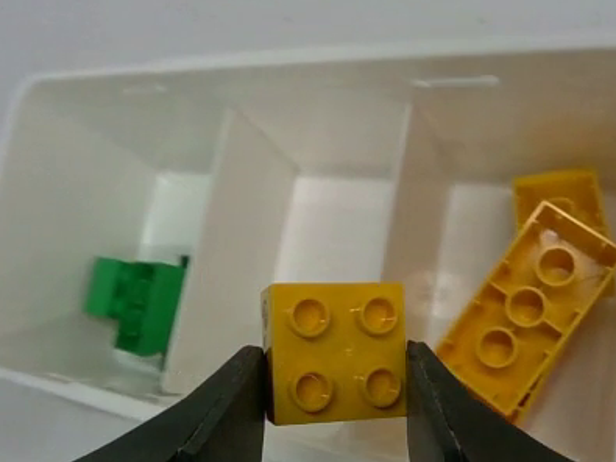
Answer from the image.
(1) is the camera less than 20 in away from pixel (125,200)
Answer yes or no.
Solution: yes
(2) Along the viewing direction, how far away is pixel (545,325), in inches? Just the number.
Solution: 7.4
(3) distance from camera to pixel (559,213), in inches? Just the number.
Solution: 7.4
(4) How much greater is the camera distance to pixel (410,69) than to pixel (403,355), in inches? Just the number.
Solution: 3.0
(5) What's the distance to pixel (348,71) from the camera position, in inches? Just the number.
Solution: 8.9
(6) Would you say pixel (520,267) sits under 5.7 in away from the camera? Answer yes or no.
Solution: no
